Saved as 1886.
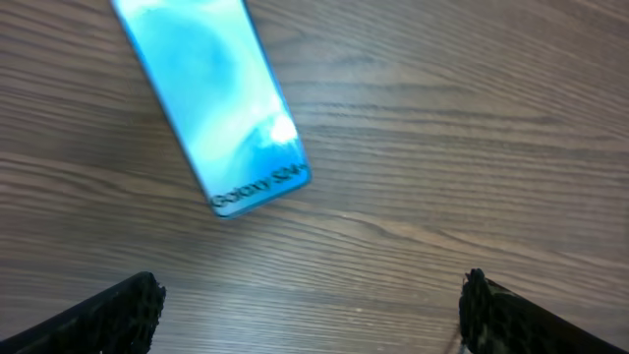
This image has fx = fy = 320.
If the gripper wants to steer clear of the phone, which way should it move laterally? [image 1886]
right
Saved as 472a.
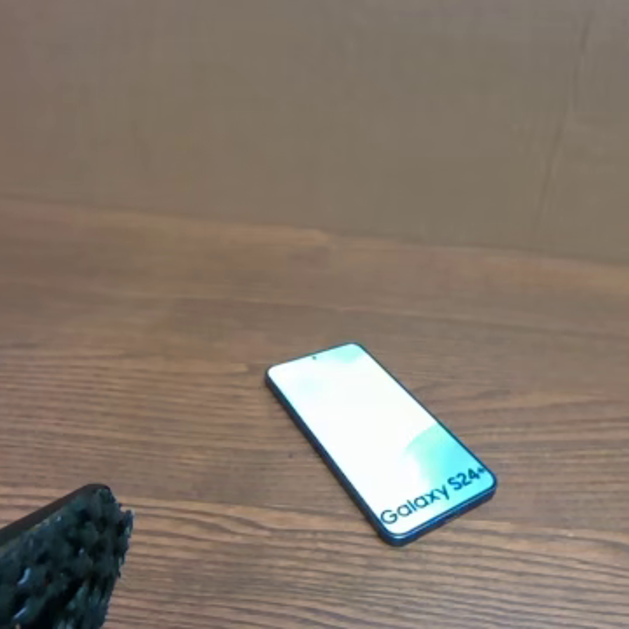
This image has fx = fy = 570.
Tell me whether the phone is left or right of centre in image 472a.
right
